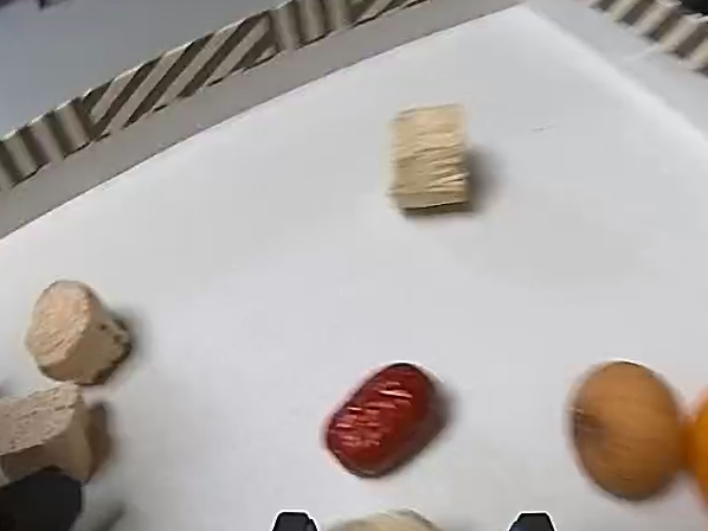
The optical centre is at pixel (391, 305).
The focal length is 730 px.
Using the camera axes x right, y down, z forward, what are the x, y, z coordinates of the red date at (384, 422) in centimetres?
-0.4, 1.5, 16.2
